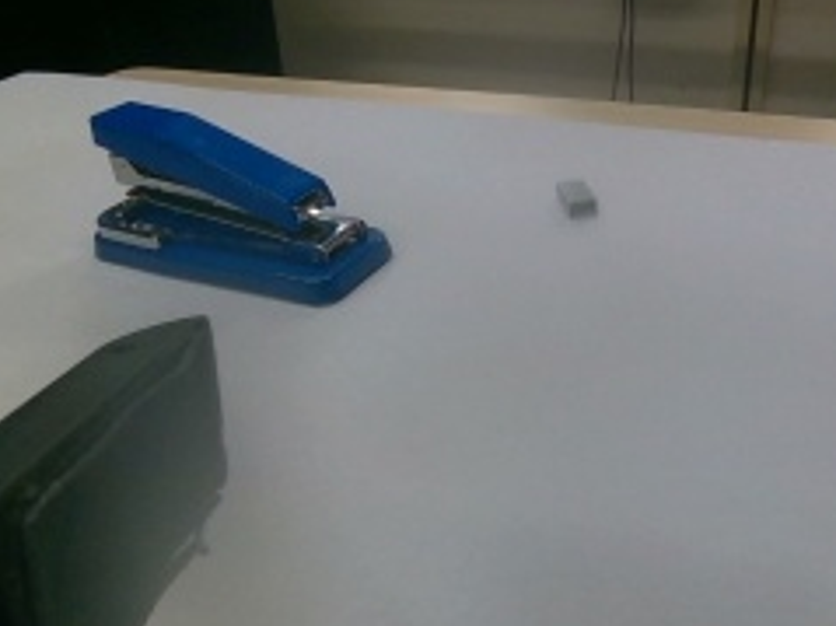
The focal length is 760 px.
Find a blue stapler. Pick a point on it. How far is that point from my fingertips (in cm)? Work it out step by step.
Where the fingertips would meet: pixel (569, 337), depth ≈ 11.2 cm
Blue stapler: pixel (218, 218), depth ≈ 31.2 cm
Forward = object depth − fingertip depth = 31.2 − 11.2 = 20.0 cm
Right of the fingertips ≈ -12.8 cm
Down from the fingertips ≈ -3.7 cm
Straight-line distance = √(forward² + right² + down²) = √(20.0² + (-12.8)² + (-3.7)²) = 24.0 cm
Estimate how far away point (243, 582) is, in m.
0.18
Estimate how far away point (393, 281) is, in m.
0.30
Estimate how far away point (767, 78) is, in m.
1.46
